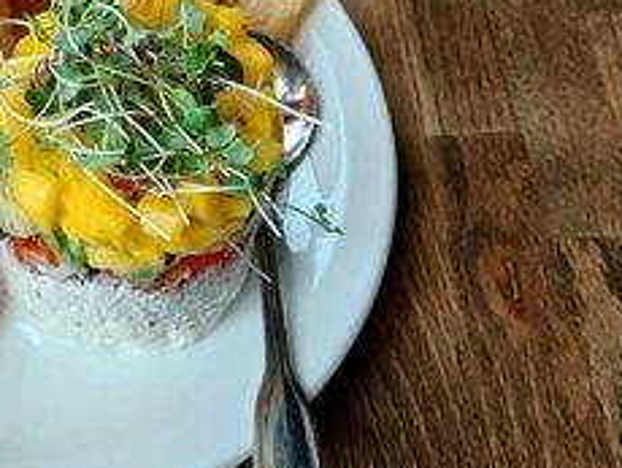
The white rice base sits 523 mm from the camera.
